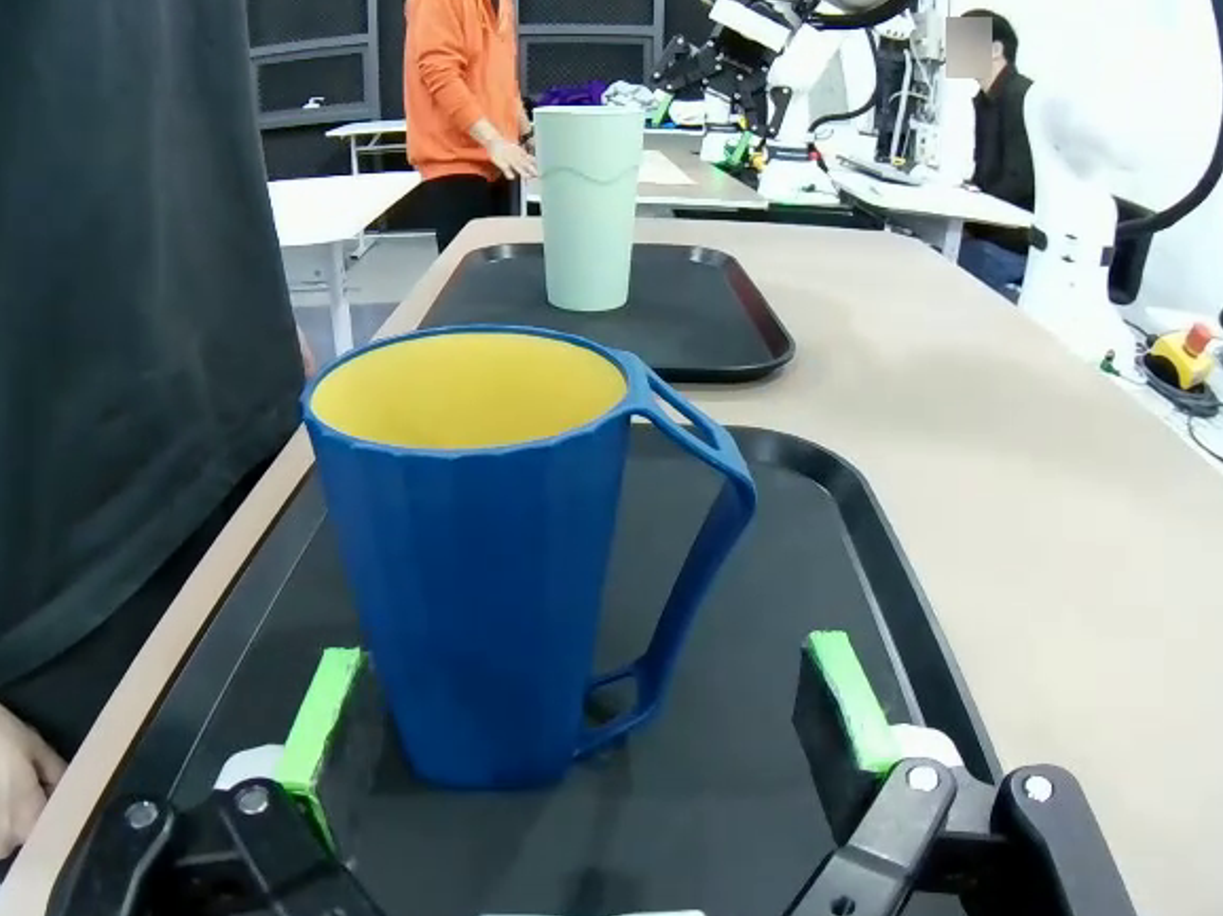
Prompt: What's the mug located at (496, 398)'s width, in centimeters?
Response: 9.7 cm

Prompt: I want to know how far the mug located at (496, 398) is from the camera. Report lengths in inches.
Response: 8.0 in

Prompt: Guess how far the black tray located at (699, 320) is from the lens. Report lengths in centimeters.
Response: 58.1 cm

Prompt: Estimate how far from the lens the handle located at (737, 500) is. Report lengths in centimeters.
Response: 18.2 cm

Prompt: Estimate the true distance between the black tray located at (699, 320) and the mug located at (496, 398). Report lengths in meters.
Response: 0.403 m

